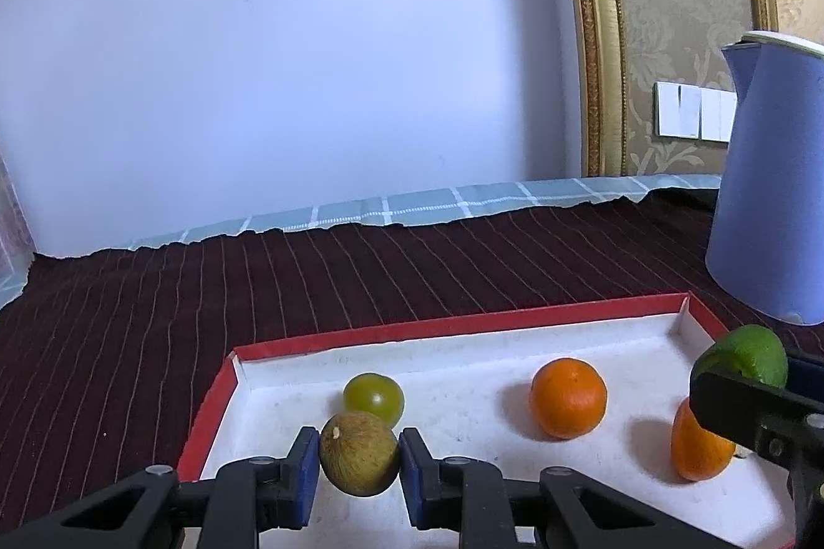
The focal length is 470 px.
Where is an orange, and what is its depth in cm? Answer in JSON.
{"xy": [569, 398], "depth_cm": 21.1}
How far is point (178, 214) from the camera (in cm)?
87.2
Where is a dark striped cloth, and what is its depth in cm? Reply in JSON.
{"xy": [145, 336], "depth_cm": 37.4}
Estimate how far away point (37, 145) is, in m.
0.792
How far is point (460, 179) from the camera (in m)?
0.785
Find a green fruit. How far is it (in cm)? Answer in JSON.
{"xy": [374, 398], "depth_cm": 23.9}
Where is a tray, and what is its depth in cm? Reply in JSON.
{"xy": [463, 327], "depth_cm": 27.4}
